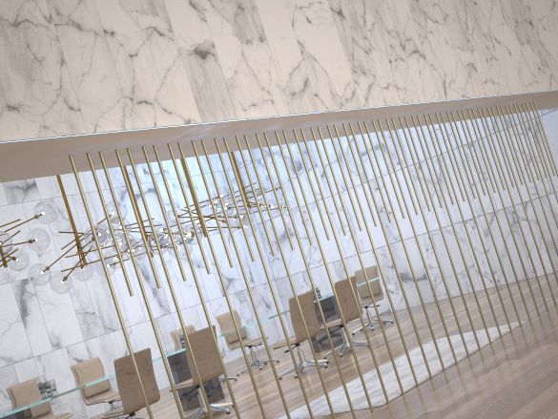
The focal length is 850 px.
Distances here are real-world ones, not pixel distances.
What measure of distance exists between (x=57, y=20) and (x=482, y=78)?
17.8 feet

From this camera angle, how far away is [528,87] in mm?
10223

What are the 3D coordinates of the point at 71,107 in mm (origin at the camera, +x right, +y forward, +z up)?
(-1277, 5224, 625)

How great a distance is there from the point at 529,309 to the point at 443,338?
1.17 meters

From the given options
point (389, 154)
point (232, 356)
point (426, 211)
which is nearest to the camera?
point (389, 154)

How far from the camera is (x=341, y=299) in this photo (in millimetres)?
11575

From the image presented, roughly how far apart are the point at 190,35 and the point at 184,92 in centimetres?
48

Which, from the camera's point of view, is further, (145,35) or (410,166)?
(410,166)

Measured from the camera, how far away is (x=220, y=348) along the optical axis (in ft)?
53.4

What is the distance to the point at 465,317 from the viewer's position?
11.5 metres

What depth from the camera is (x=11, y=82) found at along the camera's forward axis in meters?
4.96

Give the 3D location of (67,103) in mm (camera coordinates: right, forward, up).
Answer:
(-1296, 5208, 646)

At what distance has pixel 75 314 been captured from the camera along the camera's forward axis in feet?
46.5

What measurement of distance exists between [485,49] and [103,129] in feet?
18.6

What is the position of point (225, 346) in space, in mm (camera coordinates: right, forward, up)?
(-1043, 16390, -2682)

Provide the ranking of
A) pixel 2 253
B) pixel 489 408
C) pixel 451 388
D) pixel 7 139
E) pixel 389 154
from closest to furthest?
1. pixel 7 139
2. pixel 489 408
3. pixel 451 388
4. pixel 389 154
5. pixel 2 253

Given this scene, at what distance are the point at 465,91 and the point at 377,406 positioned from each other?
3.67 metres

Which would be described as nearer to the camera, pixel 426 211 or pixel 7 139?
pixel 7 139

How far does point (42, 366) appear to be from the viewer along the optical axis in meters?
13.5

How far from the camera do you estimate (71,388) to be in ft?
28.7

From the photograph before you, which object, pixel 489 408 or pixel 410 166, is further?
pixel 410 166

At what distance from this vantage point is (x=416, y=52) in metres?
8.49

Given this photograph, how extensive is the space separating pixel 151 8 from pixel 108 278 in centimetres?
194
